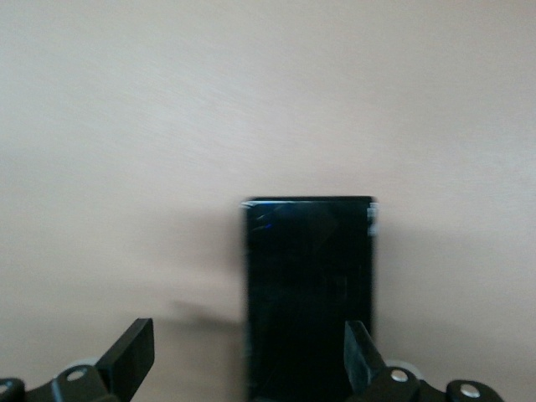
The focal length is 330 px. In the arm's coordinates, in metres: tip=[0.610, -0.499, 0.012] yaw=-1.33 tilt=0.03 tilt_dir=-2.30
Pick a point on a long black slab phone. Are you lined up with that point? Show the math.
Long black slab phone: at (309, 293)
Where the gripper would land: (250, 327)
Gap right in the picture ~ 0.029 m
Gap up in the picture ~ 0.020 m
Picture right, in the arm's axes = (cos(yaw), sin(yaw)) = (cos(-1.33), sin(-1.33)) = (0.238, -0.971)
Picture up, in the arm's axes = (-sin(yaw), cos(yaw)) = (0.971, 0.238)
Move = gap right * picture right + gap up * picture up = 0.029 * (0.238, -0.971) + 0.020 * (0.971, 0.238) = (0.026, -0.023) m
New position = tip + move = (0.610, -0.499) + (0.026, -0.023) = (0.636, -0.522) m
Length of the move = sqrt(0.026**2 + (-0.023)**2) = 0.035 m
Lined up (within 0.02 m)? 0.035 >= 0.02, so no
